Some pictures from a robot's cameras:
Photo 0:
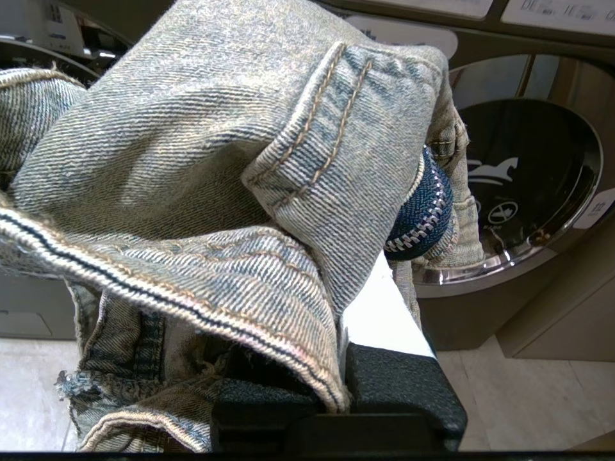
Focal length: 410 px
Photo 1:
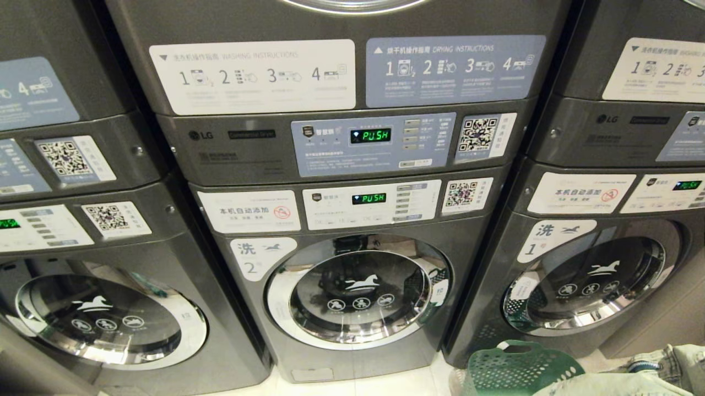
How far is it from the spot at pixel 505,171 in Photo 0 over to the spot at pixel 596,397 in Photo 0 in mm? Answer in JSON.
{"estimate_mm": 977}
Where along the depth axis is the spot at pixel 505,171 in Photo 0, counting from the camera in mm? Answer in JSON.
{"estimate_mm": 698}
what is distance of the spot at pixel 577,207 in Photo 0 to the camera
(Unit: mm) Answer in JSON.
{"estimate_mm": 786}
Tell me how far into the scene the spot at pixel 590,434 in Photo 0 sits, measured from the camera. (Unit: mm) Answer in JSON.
{"estimate_mm": 1200}
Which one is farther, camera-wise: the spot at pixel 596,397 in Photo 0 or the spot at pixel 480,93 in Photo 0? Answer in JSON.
{"estimate": "spot at pixel 596,397 in Photo 0"}
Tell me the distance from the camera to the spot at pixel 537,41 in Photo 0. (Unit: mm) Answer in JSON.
{"estimate_mm": 514}
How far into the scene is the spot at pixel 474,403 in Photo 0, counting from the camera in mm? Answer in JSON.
{"estimate_mm": 1134}
